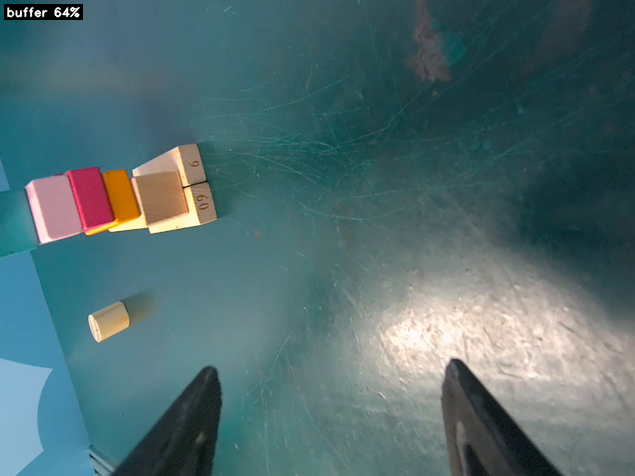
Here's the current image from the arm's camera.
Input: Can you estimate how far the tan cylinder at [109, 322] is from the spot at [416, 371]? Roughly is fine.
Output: It's about 34 centimeters.
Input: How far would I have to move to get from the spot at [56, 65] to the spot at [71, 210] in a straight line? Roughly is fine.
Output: Approximately 28 centimeters.
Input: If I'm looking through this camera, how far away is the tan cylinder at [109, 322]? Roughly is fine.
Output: 37 centimeters or so.
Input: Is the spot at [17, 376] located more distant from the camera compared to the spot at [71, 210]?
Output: Yes
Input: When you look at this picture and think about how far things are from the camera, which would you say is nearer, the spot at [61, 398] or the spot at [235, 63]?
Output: The spot at [235, 63], by the look of it.
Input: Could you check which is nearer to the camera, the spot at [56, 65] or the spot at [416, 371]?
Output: The nearer one is the spot at [416, 371].
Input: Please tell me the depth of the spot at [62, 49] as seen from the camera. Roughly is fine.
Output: Looks like 32 centimeters.
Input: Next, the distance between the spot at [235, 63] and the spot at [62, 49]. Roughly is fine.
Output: Roughly 28 centimeters.
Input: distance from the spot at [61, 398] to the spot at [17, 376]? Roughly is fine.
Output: Somewhere around 8 centimeters.
